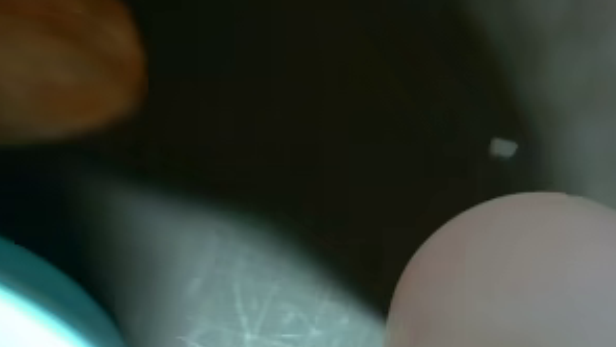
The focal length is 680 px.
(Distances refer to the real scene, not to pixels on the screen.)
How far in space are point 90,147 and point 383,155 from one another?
0.059 metres

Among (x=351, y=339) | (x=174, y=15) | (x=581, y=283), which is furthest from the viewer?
(x=351, y=339)

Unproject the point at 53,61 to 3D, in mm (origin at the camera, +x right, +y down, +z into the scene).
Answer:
(-38, -17, 108)

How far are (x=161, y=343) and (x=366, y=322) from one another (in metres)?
0.046

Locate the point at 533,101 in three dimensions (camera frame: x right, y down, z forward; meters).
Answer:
(0.051, -0.016, 0.152)

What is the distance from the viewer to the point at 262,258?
0.478 ft

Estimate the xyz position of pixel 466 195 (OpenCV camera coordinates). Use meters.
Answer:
(0.036, 0.005, 0.153)

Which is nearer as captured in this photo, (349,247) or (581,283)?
(581,283)

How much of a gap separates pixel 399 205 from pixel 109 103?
0.215 ft

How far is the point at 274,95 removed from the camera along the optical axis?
14.0cm

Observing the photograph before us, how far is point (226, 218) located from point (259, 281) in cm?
1.6

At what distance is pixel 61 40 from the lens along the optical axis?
0.108m

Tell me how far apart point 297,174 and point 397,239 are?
0.028 metres

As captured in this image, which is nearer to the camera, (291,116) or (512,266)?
(512,266)

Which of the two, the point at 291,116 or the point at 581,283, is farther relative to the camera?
the point at 291,116

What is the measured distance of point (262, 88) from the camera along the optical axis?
0.456ft

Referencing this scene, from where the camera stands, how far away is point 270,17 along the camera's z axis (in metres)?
0.137

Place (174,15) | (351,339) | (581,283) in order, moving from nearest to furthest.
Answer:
(581,283)
(174,15)
(351,339)

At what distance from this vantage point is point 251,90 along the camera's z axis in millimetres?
138

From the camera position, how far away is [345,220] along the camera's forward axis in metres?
0.148

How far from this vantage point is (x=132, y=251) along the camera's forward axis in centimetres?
14.0

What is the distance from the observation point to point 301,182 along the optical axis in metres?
0.144
